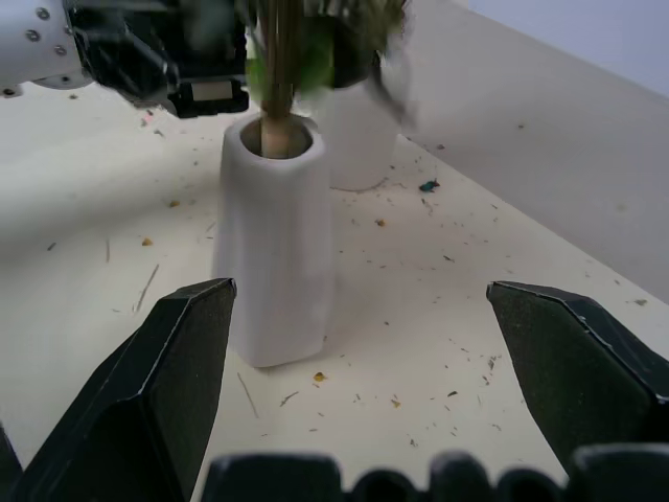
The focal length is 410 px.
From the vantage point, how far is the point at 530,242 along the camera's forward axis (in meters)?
0.360

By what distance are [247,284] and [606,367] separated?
0.161 m

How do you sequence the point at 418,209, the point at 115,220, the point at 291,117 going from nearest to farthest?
the point at 291,117
the point at 115,220
the point at 418,209

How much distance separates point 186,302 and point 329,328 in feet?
0.686

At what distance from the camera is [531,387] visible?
87mm

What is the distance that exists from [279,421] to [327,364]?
4.6 centimetres

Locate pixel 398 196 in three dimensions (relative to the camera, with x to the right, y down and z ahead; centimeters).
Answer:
(6.1, -4.8, 37.6)

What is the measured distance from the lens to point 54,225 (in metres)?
0.305

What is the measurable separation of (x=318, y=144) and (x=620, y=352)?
0.128m

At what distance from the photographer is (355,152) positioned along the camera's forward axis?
33.8 cm

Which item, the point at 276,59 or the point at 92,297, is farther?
the point at 92,297

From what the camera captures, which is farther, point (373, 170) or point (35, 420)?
point (373, 170)

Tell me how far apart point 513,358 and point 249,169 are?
0.111 m

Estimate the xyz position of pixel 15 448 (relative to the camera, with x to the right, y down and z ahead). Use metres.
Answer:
(-0.163, 0.103, 0.210)

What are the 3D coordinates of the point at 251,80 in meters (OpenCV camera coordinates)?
(-0.030, -0.064, 0.157)

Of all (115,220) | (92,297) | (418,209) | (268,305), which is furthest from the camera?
(418,209)

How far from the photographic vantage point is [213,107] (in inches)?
7.68

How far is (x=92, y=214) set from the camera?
0.316 m

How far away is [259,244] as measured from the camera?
7.13 inches

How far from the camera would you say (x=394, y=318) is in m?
0.291

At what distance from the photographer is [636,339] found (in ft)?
0.222

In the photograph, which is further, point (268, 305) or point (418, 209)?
point (418, 209)

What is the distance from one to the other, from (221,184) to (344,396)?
0.150 m
